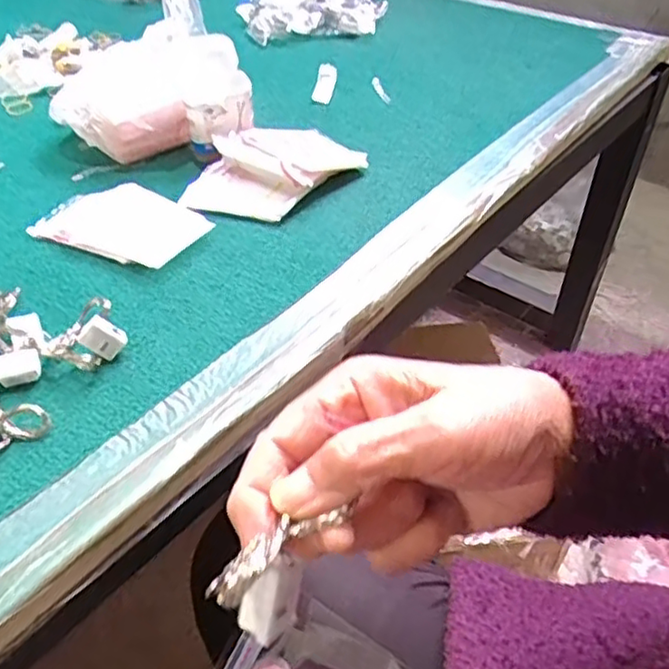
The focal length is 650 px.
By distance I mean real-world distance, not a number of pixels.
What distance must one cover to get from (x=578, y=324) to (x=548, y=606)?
0.95 m

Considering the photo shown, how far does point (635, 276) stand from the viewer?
1.45 meters

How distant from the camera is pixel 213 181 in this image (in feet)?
2.02

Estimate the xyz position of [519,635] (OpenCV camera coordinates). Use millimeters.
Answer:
(108, 176, 378)

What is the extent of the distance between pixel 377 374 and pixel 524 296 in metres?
1.11

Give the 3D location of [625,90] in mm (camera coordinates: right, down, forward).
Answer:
(361, -304, 807)

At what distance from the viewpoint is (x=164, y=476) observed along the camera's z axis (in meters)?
0.39

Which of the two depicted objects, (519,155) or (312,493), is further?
(519,155)

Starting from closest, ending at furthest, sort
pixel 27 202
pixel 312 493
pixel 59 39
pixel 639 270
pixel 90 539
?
pixel 312 493 < pixel 90 539 < pixel 27 202 < pixel 59 39 < pixel 639 270

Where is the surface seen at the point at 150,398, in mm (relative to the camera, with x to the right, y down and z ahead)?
(-120, 42, 426)

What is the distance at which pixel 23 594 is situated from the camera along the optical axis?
334 millimetres

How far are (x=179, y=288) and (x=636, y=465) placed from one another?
1.189ft

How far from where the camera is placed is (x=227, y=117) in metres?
0.62

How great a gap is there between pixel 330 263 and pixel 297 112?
0.919 feet

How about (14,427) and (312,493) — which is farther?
(14,427)

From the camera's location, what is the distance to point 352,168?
62.7 centimetres

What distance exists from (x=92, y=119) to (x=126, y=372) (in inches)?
12.16

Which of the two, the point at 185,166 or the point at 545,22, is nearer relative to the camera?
the point at 185,166

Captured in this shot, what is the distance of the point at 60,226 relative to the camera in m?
0.55

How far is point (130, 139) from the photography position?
618mm

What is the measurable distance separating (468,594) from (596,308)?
1091 mm

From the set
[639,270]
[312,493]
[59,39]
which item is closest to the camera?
[312,493]

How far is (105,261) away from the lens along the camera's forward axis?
0.53 m
